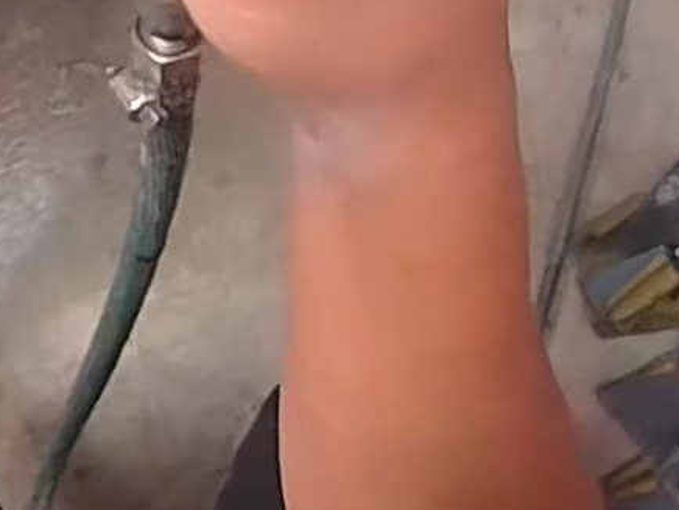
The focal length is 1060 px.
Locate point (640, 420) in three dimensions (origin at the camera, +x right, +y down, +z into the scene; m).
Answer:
(0.252, 0.138, 0.872)

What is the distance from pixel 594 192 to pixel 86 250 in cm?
42.5

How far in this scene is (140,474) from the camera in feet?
2.797

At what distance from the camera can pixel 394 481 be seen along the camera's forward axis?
11.04 inches

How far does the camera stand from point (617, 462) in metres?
0.873

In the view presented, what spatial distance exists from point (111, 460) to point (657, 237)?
19.17 inches

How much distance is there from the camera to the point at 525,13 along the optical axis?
90.3 centimetres

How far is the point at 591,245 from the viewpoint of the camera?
2.853 feet

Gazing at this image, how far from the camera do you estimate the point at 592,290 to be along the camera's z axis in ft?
2.875

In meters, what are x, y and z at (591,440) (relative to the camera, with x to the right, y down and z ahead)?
(0.211, 0.156, 0.875)

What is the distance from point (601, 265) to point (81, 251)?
1.382ft

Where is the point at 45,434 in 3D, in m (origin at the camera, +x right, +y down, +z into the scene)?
(-0.230, 0.141, 0.829)

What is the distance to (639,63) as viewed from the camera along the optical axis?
0.902 m

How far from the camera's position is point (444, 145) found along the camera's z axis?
0.200 m

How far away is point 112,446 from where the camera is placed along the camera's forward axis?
0.848 metres

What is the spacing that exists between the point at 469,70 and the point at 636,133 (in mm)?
751
